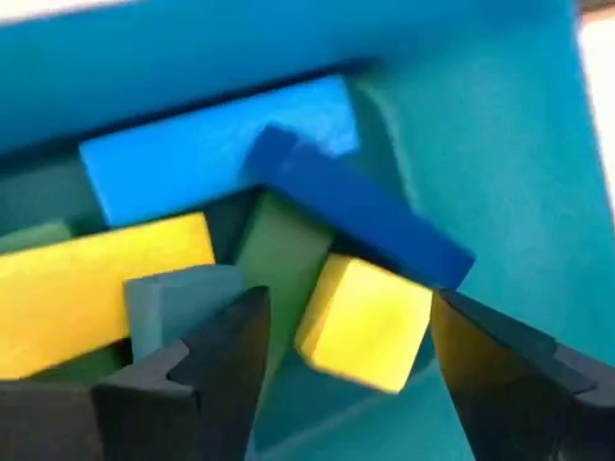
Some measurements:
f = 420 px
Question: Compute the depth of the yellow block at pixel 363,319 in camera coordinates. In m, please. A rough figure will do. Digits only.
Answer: 0.12

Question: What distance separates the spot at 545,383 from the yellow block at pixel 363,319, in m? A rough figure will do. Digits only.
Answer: 0.06

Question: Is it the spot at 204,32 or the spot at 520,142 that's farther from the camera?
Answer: spot at 520,142

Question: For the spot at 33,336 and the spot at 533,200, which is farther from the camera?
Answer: spot at 533,200

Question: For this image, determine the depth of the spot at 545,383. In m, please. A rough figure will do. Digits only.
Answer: 0.06

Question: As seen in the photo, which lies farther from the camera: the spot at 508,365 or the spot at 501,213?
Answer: spot at 501,213

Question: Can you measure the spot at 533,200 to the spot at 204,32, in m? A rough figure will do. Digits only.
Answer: 0.09

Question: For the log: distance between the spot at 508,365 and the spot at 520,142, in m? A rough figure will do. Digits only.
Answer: 0.06

